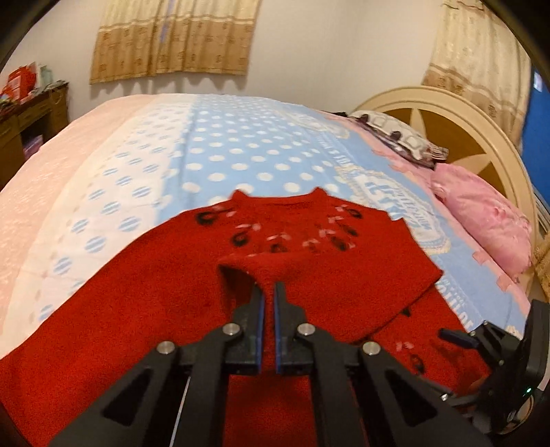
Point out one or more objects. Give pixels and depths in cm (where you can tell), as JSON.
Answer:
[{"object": "blue polka-dot bedspread", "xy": [240, 151], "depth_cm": 44.8}, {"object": "pink pillow", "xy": [481, 213]}, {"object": "cream headboard", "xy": [457, 117]}]

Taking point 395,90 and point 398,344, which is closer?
point 398,344

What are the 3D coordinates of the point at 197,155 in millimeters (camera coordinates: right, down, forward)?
(-149, -166, 399)

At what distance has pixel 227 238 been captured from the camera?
0.256 m

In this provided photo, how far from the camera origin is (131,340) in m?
0.138

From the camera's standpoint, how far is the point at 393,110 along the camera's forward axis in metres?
1.154

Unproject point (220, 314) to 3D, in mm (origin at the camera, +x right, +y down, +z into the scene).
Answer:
(-46, 74, 184)

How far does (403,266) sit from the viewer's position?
0.264 metres

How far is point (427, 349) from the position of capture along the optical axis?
173 mm

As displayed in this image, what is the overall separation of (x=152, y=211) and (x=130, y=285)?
122 millimetres

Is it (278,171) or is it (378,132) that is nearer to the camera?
(278,171)

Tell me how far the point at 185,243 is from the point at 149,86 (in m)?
2.013

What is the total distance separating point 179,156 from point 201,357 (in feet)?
1.327

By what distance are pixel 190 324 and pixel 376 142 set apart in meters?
1.103

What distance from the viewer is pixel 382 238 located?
315 mm

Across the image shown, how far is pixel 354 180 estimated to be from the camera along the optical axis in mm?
472

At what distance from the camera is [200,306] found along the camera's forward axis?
18.3 centimetres

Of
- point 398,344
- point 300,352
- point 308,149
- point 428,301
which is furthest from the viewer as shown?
point 308,149
